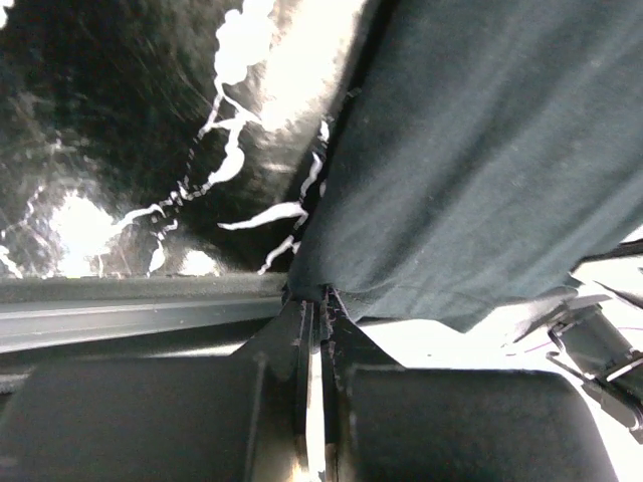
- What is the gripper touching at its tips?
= A dark piece of fabric
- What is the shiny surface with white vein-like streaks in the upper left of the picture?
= It is a glossy, dark surface that looks like black marble.
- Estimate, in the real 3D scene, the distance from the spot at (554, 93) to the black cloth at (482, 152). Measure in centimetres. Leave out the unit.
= 2.4
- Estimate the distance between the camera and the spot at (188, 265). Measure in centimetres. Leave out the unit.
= 10.6
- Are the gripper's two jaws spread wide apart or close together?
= The two jaws are close together, with their tips nearly meeting.
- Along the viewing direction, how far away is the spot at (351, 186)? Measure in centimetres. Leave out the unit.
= 10.3
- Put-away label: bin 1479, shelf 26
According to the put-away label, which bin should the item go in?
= The item should go in bin 1479.
